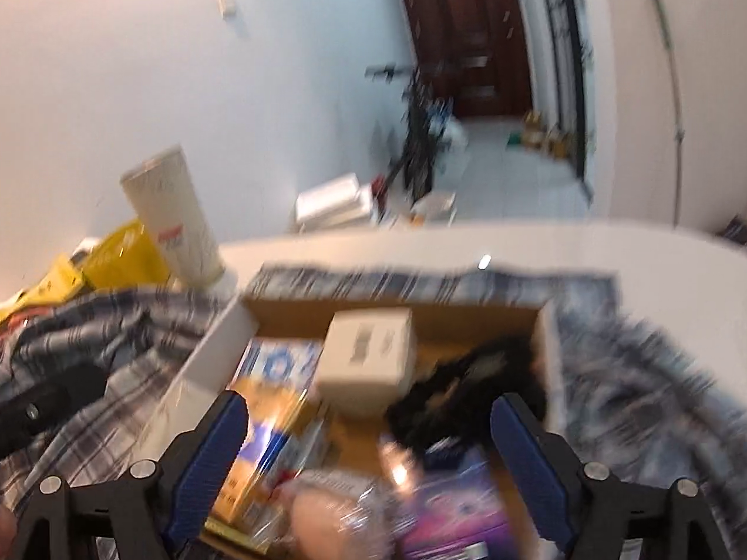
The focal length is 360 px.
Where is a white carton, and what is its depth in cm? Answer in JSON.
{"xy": [368, 356], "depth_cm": 20.1}
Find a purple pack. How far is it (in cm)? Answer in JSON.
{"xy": [453, 529], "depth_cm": 13.8}
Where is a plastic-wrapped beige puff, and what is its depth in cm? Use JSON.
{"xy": [336, 523], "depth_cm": 13.4}
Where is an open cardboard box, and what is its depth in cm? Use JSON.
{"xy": [209, 353], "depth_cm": 25.3}
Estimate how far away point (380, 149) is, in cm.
229.0
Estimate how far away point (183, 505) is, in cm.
6.4
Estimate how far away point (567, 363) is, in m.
0.21
